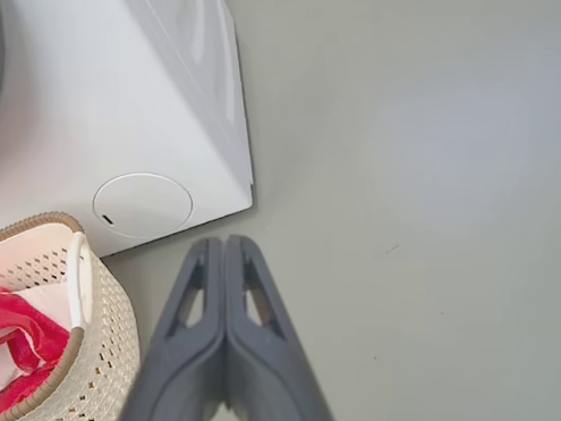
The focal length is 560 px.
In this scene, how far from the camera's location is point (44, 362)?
494mm

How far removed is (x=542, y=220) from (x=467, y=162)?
0.088m

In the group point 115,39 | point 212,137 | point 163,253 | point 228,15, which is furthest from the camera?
point 228,15

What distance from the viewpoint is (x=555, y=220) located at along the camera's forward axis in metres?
0.466

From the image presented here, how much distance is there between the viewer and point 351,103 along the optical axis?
0.641 meters

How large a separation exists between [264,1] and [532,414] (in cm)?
67.5

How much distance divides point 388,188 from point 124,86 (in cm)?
26.6

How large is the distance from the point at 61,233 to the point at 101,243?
0.236 ft

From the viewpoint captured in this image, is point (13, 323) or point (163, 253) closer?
point (13, 323)

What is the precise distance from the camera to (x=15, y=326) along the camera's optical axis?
1.585 ft

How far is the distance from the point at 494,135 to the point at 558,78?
0.284ft

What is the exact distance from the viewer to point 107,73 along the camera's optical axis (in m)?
0.434

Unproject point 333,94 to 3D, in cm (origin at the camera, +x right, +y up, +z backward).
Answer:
(6.3, 13.7, -66.5)

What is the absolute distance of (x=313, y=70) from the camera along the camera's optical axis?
0.705m

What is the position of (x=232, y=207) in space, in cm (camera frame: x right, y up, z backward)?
(-5.0, 0.3, -58.1)

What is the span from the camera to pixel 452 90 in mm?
595

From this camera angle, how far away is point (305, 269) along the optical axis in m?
0.527

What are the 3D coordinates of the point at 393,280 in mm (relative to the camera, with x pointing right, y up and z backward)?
(93, -58, -486)

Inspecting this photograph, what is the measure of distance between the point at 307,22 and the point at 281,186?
11.72 inches

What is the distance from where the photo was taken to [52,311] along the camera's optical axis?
523 mm

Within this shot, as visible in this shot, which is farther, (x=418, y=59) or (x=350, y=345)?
(x=418, y=59)

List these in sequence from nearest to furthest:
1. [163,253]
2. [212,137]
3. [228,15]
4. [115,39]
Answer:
[115,39] → [212,137] → [163,253] → [228,15]

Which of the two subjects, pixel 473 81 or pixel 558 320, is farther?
pixel 473 81
